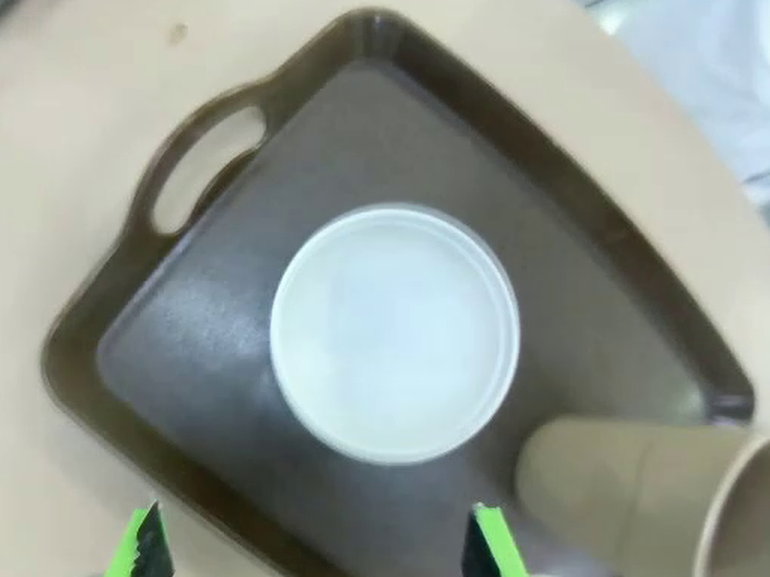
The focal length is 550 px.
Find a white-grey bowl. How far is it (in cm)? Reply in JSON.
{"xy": [396, 332], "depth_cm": 27.5}
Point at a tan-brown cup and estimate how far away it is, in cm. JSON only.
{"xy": [641, 496], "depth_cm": 18.0}
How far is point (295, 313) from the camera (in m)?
0.24
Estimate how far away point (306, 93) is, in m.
0.28
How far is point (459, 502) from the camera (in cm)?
29.5
